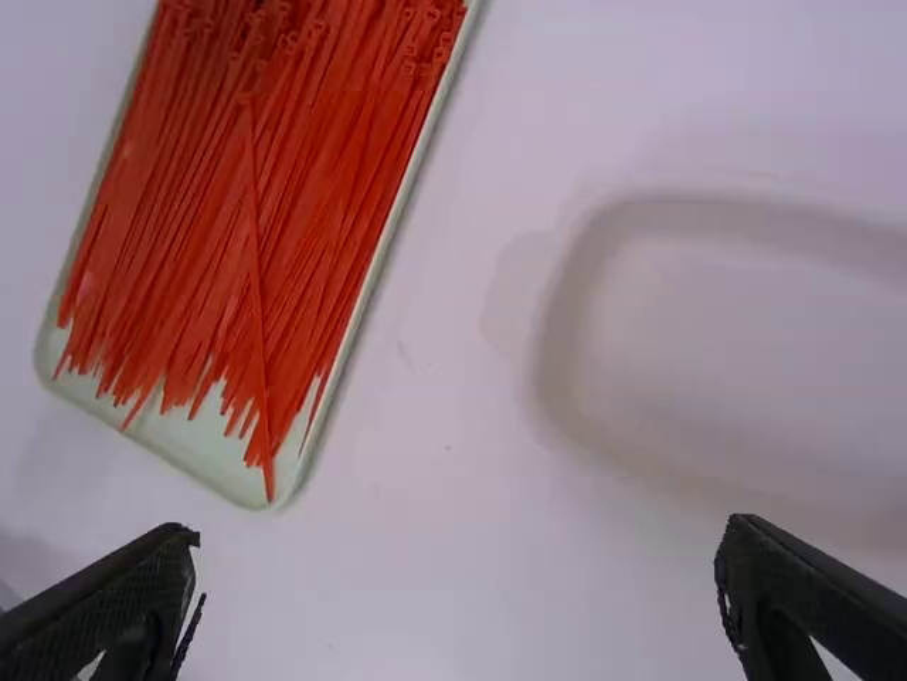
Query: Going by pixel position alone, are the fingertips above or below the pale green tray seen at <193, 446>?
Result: below
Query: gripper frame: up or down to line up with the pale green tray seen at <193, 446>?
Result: down
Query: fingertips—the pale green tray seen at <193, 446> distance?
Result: roughly 13 inches
